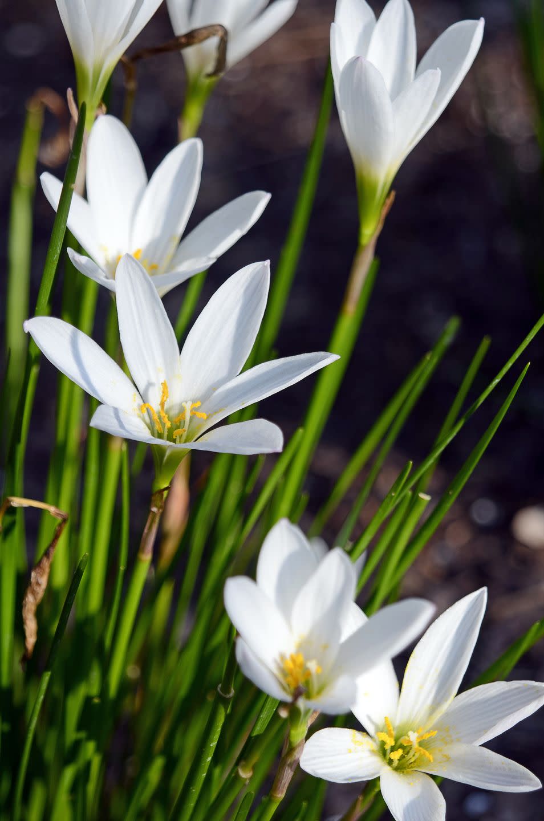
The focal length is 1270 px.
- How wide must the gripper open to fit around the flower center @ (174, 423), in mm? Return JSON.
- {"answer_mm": 12}
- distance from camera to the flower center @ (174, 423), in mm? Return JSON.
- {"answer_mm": 235}
